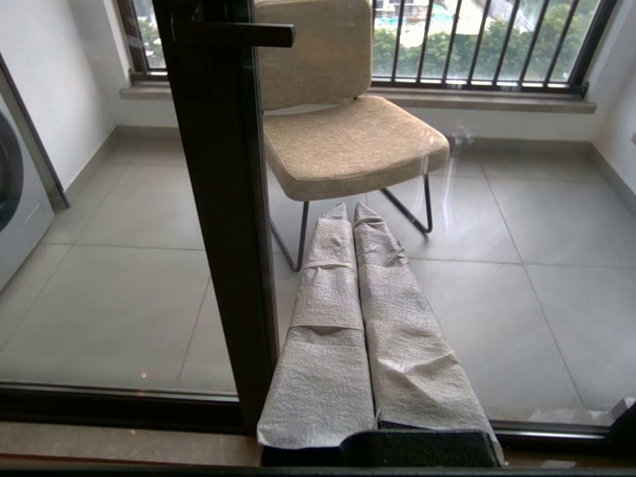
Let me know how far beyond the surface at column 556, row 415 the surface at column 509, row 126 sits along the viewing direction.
About 0.72 meters.

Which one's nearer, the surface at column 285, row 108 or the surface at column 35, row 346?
The surface at column 35, row 346.

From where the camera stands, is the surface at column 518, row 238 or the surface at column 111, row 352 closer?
The surface at column 111, row 352.

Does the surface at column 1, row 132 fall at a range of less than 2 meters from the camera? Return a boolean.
True

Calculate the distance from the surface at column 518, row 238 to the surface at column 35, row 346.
About 1.59 meters.

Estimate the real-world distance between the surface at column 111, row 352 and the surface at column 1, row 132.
About 0.71 meters.

